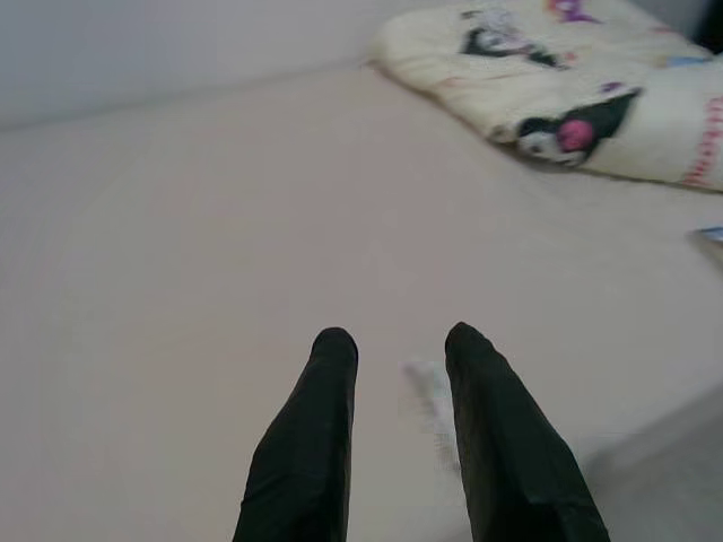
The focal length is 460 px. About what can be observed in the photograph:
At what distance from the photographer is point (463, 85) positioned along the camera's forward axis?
76.4cm

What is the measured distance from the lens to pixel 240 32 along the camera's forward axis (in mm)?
828

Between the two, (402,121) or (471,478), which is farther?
(402,121)

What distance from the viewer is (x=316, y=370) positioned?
0.085 meters

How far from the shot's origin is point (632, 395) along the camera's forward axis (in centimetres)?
42.1

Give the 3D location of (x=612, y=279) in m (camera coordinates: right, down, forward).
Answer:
(0.277, 0.013, 0.516)

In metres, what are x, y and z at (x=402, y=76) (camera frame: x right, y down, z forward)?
(0.069, -0.352, 0.847)

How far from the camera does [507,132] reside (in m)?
0.668

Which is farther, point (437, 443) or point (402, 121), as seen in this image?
point (402, 121)

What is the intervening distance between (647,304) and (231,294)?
1.482 ft

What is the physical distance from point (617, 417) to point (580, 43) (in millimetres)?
775

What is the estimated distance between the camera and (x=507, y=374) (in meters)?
0.082

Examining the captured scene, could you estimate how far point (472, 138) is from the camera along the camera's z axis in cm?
73.1

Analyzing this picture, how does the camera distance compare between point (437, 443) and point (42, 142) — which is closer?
point (437, 443)

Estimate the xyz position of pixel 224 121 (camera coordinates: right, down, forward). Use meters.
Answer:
(-0.244, -0.254, 0.800)

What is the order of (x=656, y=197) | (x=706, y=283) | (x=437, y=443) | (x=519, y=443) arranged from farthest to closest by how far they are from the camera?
(x=656, y=197) > (x=706, y=283) > (x=437, y=443) > (x=519, y=443)

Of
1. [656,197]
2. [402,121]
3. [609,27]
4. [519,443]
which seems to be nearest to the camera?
[519,443]

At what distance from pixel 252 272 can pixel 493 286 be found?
10.83 inches

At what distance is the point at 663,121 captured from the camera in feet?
1.959

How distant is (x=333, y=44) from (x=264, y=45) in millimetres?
135

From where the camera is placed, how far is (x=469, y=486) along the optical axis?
0.080 metres

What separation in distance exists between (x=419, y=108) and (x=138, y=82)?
50.6 centimetres

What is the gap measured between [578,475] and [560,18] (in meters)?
1.105
